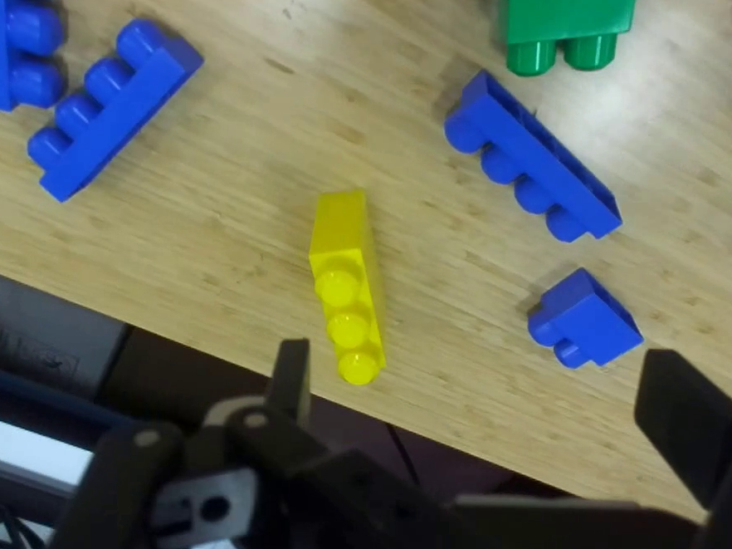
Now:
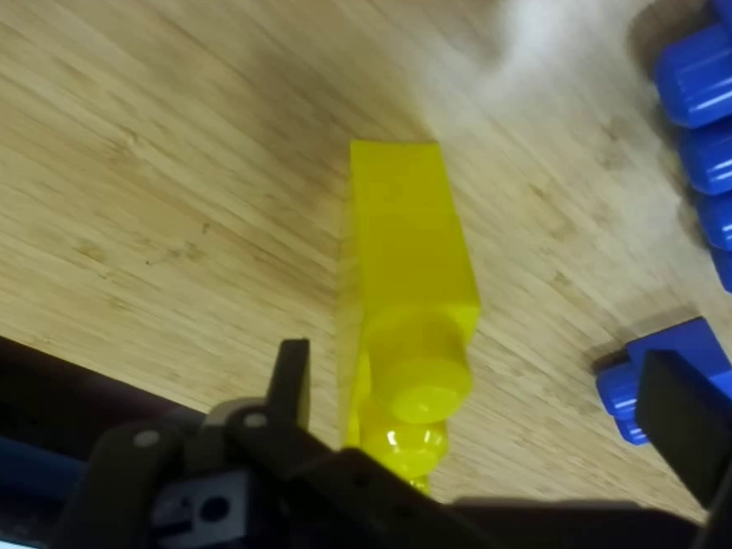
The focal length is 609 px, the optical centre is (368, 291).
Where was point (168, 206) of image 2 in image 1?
[242, 247]
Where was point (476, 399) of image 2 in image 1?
[461, 354]
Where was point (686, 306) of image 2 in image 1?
[566, 262]
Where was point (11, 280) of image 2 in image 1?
[174, 303]
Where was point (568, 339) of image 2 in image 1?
[500, 298]
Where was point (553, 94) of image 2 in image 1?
[410, 152]
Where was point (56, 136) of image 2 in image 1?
[185, 220]
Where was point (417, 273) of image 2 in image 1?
[332, 243]
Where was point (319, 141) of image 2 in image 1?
[304, 199]
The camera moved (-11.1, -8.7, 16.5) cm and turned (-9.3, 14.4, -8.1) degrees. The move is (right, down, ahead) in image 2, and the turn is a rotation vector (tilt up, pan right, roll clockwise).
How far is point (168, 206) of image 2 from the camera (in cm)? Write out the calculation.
Match in image 1: (242, 247)
Lens distortion: small
With the camera's turn undone = (242, 247) rotated by (9.3, -14.4, 8.1) degrees = (80, 105)
Disparity in y = 105 - 206 = -101 px
Pixels from centre = 105 - 291 = -186 px
Depth = (focal length * move down - pixels from centre * move ahead) / disparity = (609 * (-8.7) - (-186) * 16.5) / (-101) = (-5298.3 - (-3069)) / (-101) = -2229.3 / (-101) = 22.1 cm
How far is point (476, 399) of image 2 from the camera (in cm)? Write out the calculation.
Match in image 1: (461, 354)
Lens distortion: small
With the camera's turn undone = (461, 354) rotated by (9.3, -14.4, 8.1) degrees = (304, 256)
Disparity in x = 304 - 476 = -172 px
Pixels from centre = 304 - 368 = -64 px
Depth = (focal length * move right - pixels from centre * move ahead) / disparity = (609 * (-11.1) - (-64) * 16.5) / (-172) = (-6759.9 - (-1056)) / (-172) = -5703.9 / (-172) = 33.2 cm
